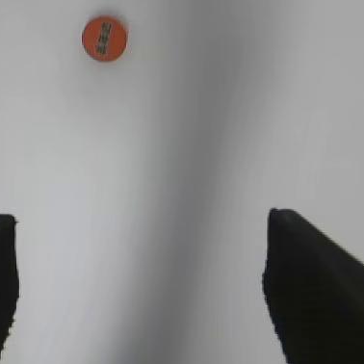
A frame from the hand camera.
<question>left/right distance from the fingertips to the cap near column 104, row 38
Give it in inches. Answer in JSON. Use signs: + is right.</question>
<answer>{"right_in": -0.9}</answer>
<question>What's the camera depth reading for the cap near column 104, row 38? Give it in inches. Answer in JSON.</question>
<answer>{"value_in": 11.8}</answer>
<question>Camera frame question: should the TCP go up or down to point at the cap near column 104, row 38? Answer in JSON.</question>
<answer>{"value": "up"}</answer>
